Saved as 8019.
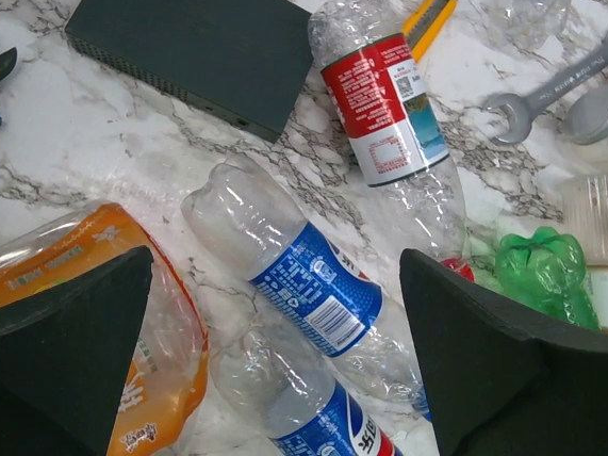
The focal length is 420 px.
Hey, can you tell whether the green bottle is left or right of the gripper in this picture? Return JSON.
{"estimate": "right"}
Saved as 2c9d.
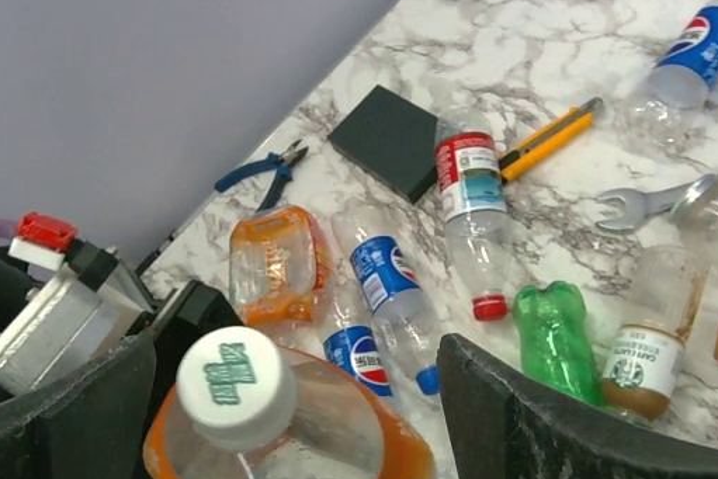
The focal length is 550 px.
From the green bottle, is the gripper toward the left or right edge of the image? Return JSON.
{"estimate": "left"}
